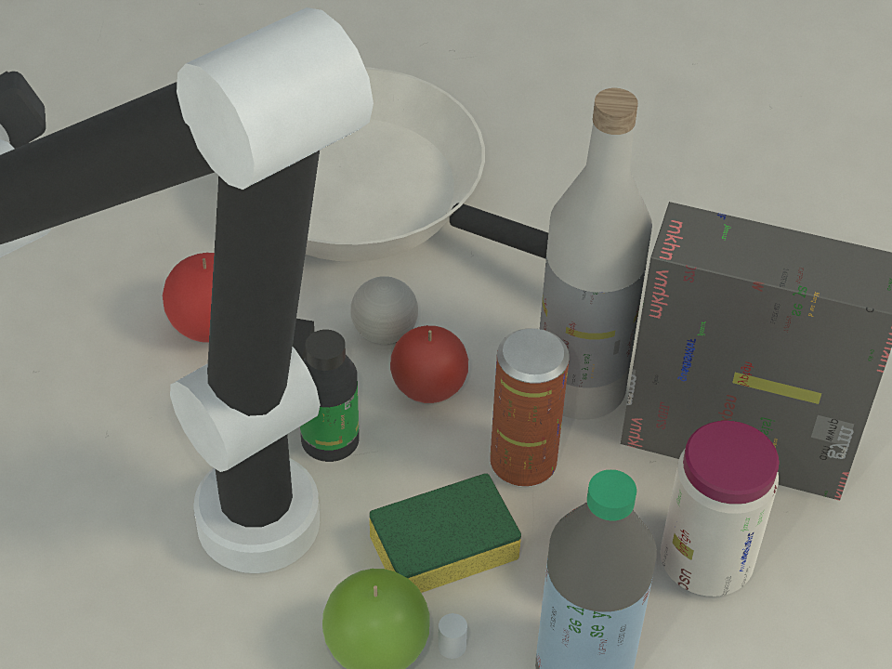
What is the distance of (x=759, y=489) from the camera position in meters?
1.111

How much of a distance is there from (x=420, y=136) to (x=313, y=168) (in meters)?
0.652

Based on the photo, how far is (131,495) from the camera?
125.5cm

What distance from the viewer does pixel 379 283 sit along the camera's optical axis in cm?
133.5

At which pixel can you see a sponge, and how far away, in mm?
(446, 533), 1198 mm

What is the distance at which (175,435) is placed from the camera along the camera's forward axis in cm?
129.6

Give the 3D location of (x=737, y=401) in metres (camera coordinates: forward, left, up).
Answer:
(1.220, -0.219, -0.051)

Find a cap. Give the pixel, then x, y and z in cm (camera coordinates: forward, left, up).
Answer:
(452, 636), at (114.5, -0.5, -21.3)

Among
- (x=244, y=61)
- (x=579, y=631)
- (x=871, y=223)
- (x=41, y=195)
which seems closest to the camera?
(x=244, y=61)

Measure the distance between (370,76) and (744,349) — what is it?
1.741 ft

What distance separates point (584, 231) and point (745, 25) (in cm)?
59.3

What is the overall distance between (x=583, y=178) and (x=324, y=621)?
0.364m

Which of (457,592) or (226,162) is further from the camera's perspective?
(457,592)

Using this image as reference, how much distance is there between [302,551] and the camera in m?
1.212

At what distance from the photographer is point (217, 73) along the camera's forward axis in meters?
0.818

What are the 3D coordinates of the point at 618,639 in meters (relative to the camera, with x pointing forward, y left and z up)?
(1.075, -0.114, -0.203)

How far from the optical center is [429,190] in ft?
4.880

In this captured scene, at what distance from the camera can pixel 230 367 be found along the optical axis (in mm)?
1045

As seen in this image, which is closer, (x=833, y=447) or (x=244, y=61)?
(x=244, y=61)
